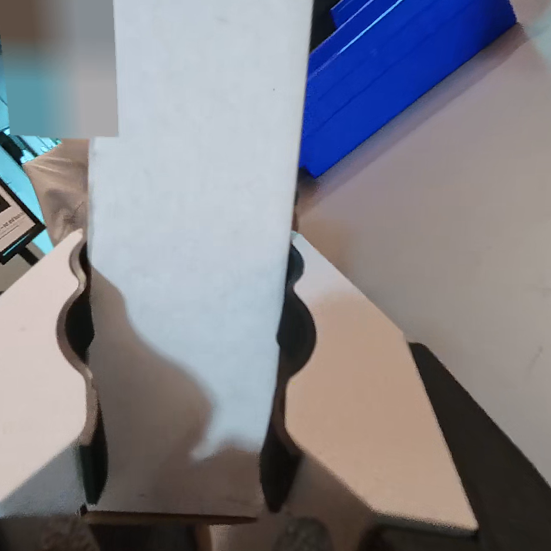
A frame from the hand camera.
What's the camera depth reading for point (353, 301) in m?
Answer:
0.106 meters.
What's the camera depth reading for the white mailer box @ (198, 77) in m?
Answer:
0.106 meters.
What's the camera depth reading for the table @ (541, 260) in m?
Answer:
0.274 meters.
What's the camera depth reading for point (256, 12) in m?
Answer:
0.105 meters.
